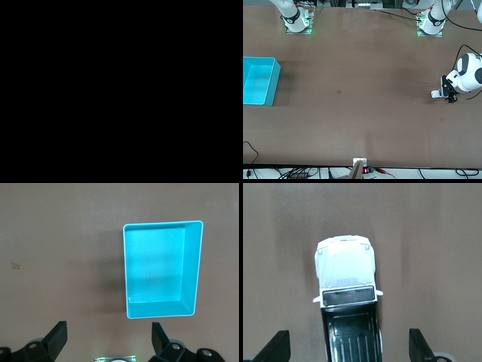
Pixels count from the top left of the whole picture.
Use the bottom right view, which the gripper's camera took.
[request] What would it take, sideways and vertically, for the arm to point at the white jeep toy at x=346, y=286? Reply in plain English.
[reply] Lining the jaws up with the white jeep toy at x=346, y=286 requires a translation of 0 centimeters left and 4 centimeters up.
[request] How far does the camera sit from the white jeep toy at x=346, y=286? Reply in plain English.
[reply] Along the camera's viewing axis, the white jeep toy at x=346, y=286 is 17 centimeters out.
